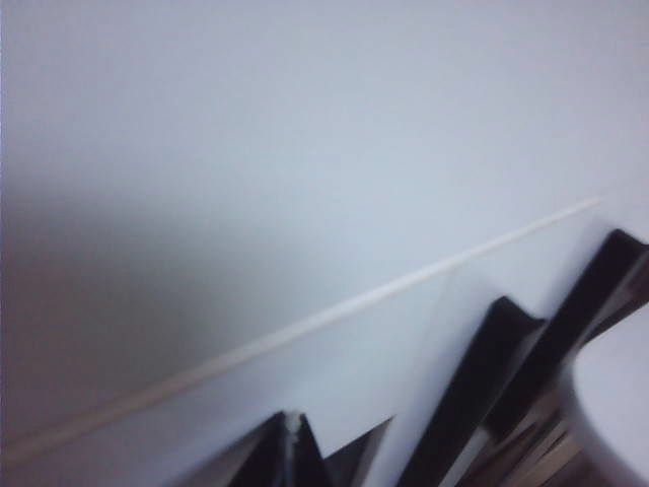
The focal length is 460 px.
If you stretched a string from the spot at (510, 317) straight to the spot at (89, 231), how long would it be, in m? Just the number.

0.128

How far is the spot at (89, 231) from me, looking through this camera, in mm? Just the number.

60

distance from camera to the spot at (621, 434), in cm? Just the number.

21.0

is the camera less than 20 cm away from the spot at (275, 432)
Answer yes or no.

Yes

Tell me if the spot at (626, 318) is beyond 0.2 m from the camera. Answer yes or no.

Yes

